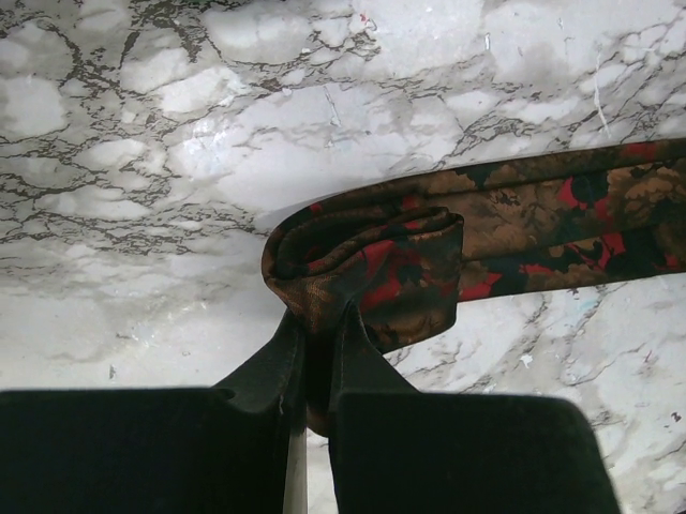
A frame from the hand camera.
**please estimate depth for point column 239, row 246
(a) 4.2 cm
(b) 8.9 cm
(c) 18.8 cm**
c

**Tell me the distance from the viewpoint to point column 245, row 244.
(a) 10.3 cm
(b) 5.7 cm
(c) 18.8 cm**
c

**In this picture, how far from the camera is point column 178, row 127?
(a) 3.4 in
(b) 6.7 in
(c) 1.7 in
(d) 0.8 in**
b

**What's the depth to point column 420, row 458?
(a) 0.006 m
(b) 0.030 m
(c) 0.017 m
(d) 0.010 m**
b

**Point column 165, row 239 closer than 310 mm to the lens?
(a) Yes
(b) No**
a

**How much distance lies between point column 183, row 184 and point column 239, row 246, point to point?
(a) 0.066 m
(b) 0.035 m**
b

